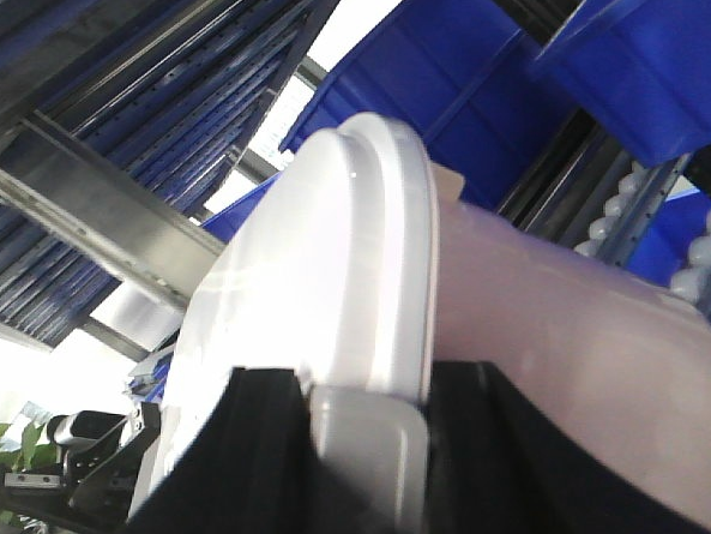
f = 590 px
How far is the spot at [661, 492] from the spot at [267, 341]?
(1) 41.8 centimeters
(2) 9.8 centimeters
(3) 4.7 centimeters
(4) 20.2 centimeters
(2)
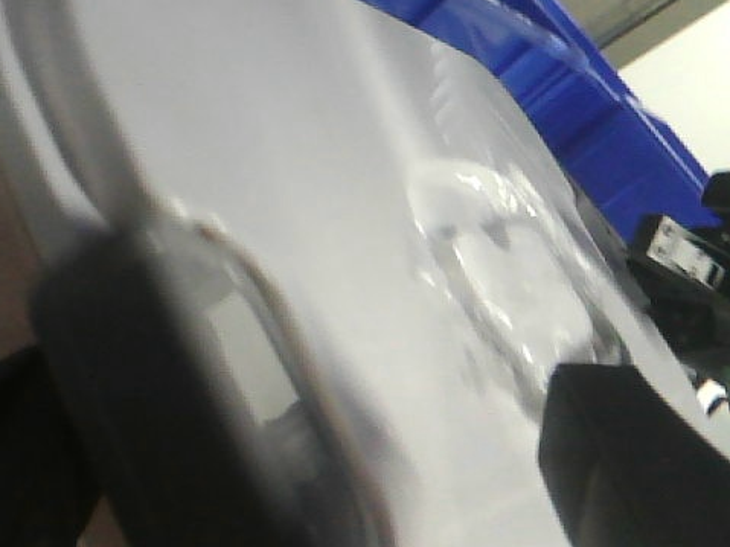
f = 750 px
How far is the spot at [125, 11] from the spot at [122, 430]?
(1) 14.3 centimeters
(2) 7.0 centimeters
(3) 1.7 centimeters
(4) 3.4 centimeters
(2)
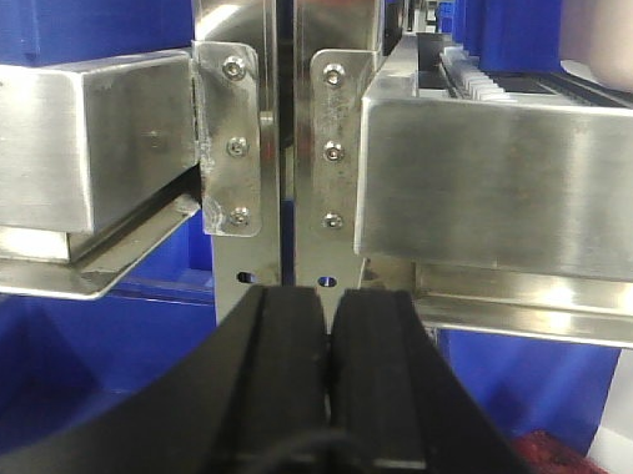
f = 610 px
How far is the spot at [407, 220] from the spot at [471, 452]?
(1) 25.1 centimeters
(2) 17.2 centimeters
(2)
